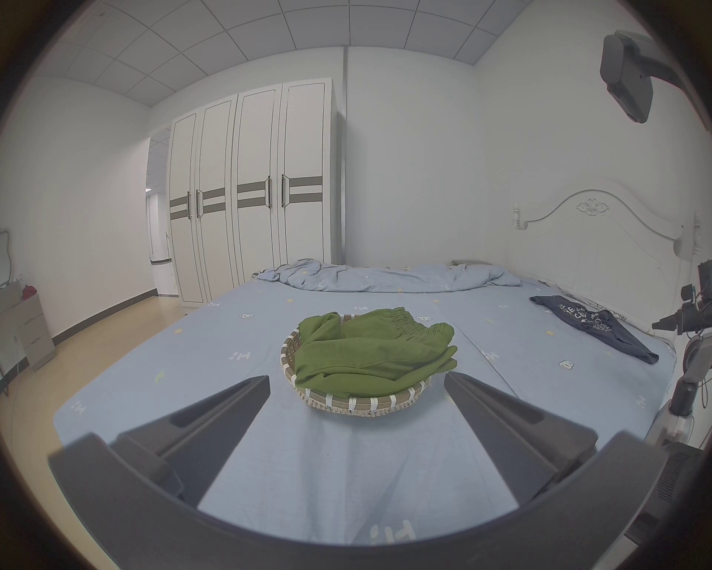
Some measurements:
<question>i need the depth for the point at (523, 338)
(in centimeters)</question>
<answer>46.1 centimeters</answer>
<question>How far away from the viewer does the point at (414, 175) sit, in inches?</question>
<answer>66.4 inches</answer>
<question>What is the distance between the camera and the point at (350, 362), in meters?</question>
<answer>0.248 meters</answer>
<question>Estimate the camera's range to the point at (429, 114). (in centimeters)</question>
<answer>147.8 centimeters</answer>
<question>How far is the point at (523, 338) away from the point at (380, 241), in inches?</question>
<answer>62.0 inches</answer>
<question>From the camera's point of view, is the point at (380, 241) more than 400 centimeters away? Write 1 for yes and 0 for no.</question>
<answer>0</answer>
